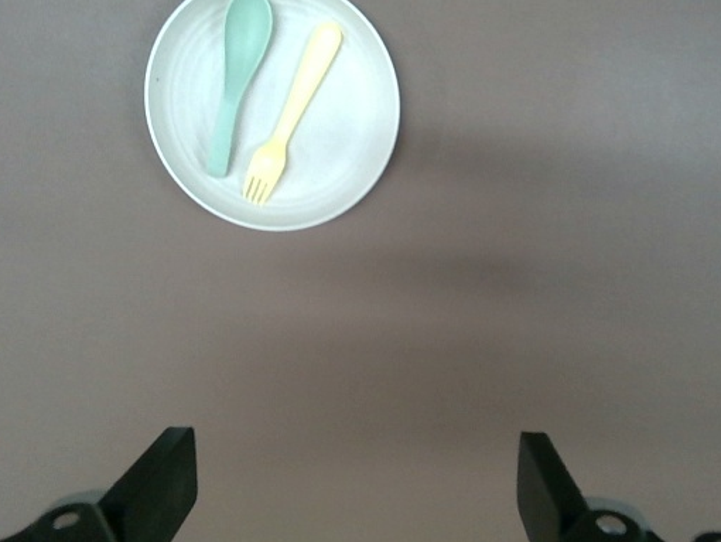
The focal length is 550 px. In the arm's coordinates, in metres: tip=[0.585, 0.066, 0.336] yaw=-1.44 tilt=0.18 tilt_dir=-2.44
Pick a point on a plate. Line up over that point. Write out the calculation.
Plate: pixel (342, 142)
Spot straight below the gripper: (343, 234)
Gap right in the picture ≈ 0.002 m
Gap up in the picture ≈ 0.082 m
Picture right, in the arm's axes = (cos(yaw), sin(yaw)) = (cos(-1.44), sin(-1.44)) = (0.130, -0.991)
Picture up, in the arm's axes = (-sin(yaw), cos(yaw)) = (0.991, 0.130)
Move = gap right × picture right + gap up × picture up = 0.002 × (0.130, -0.991) + 0.082 × (0.991, 0.130) = (0.082, 0.009) m
New position = tip + move = (0.585, 0.066) + (0.082, 0.009) = (0.667, 0.075) m
Distance to move = √(0.082² + 0.009²) = 0.082 m
Already lined up (within 0.02 m)? 0.082 ≥ 0.02, so no
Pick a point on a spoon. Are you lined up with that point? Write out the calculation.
Spoon: pixel (249, 19)
Spot straight below the gripper: (343, 234)
Gap right in the picture ≈ -0.067 m
Gap up in the picture ≈ 0.178 m
Picture right, in the arm's axes = (cos(yaw), sin(yaw)) = (cos(-1.44), sin(-1.44)) = (0.130, -0.991)
Picture up, in the arm's axes = (-sin(yaw), cos(yaw)) = (0.991, 0.130)
Move = gap right × picture right + gap up × picture up = -0.067 × (0.130, -0.991) + 0.178 × (0.991, 0.130) = (0.168, 0.090) m
New position = tip + move = (0.585, 0.066) + (0.168, 0.090) = (0.753, 0.156) m
Distance to move = √(0.168² + 0.090²) = 0.191 m
Lined up (within 0.02 m)? 0.191 ≥ 0.02, so no
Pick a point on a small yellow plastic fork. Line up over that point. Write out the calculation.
Small yellow plastic fork: pixel (267, 163)
Spot straight below the gripper: (343, 234)
Gap right in the picture ≈ -0.062 m
Gap up in the picture ≈ 0.066 m
Picture right, in the arm's axes = (cos(yaw), sin(yaw)) = (cos(-1.44), sin(-1.44)) = (0.130, -0.991)
Picture up, in the arm's axes = (-sin(yaw), cos(yaw)) = (0.991, 0.130)
Move = gap right × picture right + gap up × picture up = -0.062 × (0.130, -0.991) + 0.066 × (0.991, 0.130) = (0.057, 0.070) m
New position = tip + move = (0.585, 0.066) + (0.057, 0.070) = (0.642, 0.136) m
Distance to move = √(0.057² + 0.070²) = 0.090 m
Already lined up (within 0.02 m)? 0.090 ≥ 0.02, so no
